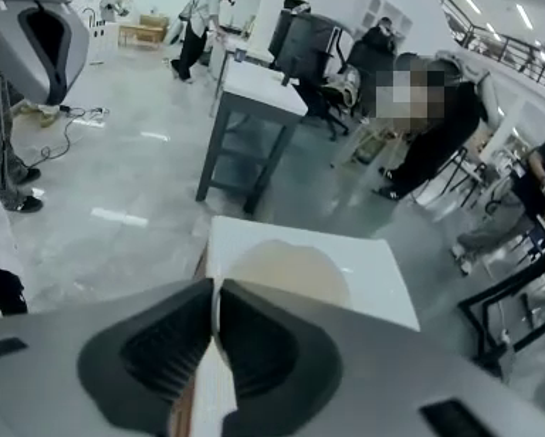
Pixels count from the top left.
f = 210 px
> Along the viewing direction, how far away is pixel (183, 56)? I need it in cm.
Depth: 214.9cm.
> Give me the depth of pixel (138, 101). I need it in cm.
The camera is 172.4cm from pixel (138, 101).
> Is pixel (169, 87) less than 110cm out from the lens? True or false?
False
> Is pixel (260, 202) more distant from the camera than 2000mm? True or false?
False
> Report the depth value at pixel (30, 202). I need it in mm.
715mm from the camera.
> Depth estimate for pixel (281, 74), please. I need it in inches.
It's about 51.5in away.
